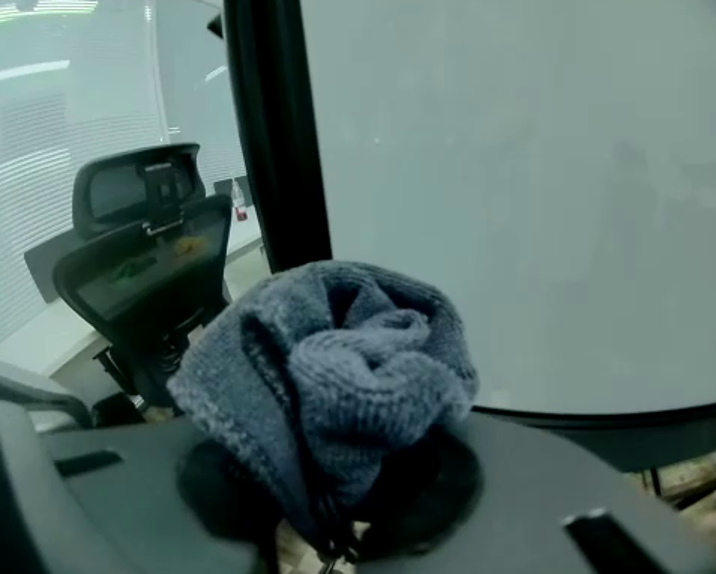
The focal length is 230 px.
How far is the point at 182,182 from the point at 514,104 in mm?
586

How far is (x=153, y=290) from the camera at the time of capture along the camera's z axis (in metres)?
0.450

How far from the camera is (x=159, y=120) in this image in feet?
2.572

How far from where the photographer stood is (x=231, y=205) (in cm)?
58.8

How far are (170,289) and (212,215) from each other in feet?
0.777

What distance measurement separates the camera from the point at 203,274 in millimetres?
595

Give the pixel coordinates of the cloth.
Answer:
[332, 367]

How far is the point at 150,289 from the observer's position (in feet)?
1.443

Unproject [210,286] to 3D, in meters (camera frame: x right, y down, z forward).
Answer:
(-0.475, 0.000, 0.645)

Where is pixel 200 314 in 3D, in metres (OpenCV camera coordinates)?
(-0.505, 0.093, 0.627)

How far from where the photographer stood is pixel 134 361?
18.79 inches

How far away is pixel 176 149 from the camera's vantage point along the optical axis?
1.102 feet

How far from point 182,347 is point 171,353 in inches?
1.68

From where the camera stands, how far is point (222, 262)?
651 millimetres
